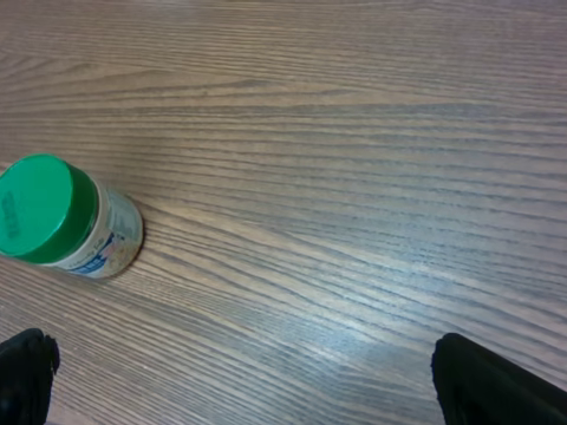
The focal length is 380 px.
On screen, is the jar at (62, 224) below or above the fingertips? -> above
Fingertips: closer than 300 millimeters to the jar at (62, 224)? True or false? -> true
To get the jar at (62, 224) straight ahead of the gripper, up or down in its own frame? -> down
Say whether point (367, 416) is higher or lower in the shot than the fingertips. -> lower
